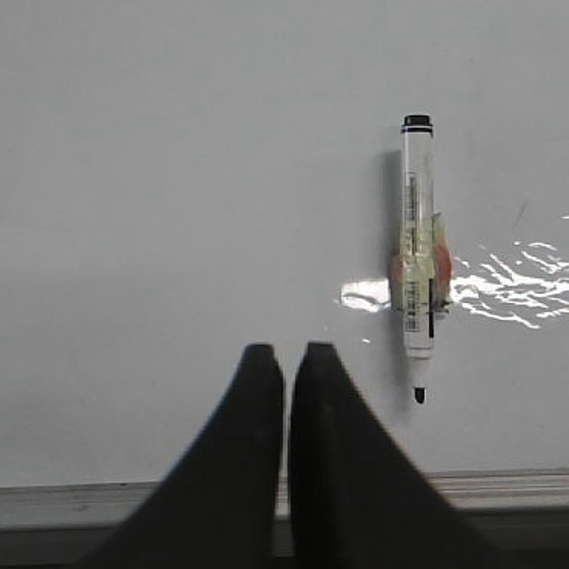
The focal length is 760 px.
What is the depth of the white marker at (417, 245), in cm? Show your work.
Actual span ≈ 13.6 cm
Endpoints: (414, 115), (421, 403)
Span in pixels = sqrt((421 - 414)^2 + (403 - 115)^2) = 288 px
Depth = focal length * actual span / span in pixels = 760 * 13.6 / 288 = 35.9 cm
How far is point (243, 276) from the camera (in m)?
0.38
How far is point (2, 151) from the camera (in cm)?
38.7
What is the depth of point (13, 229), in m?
0.38
